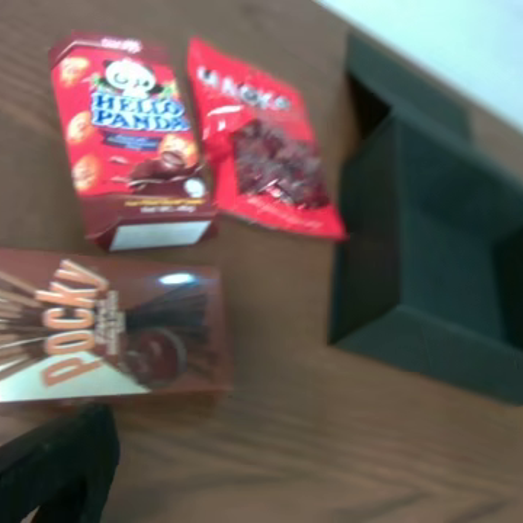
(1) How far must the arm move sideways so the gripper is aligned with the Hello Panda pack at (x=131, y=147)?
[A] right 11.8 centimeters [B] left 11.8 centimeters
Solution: [B] left 11.8 centimeters
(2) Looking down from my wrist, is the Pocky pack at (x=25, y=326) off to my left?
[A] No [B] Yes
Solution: [B] Yes
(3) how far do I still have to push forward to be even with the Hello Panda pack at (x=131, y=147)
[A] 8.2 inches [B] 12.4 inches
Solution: [A] 8.2 inches
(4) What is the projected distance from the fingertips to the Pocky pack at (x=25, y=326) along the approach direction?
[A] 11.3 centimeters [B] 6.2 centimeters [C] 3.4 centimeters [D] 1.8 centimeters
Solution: [A] 11.3 centimeters
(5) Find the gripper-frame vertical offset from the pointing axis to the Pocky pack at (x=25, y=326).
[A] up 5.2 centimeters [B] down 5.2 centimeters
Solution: [B] down 5.2 centimeters
